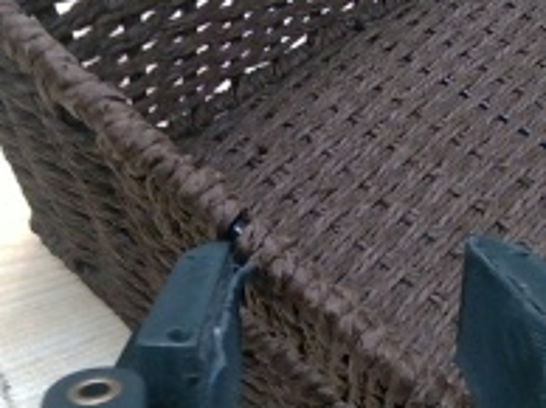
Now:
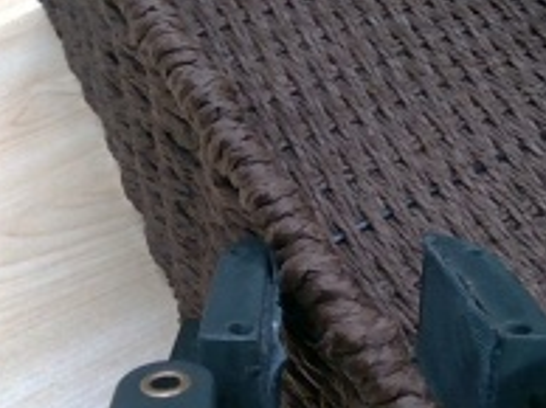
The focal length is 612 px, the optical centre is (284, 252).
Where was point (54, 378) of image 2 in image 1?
hidden
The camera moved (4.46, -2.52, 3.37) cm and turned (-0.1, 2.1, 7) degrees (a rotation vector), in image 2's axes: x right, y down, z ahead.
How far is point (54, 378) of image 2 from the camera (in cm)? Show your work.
In image 1: hidden, so can't triangulate
Depth: about 19.7 cm
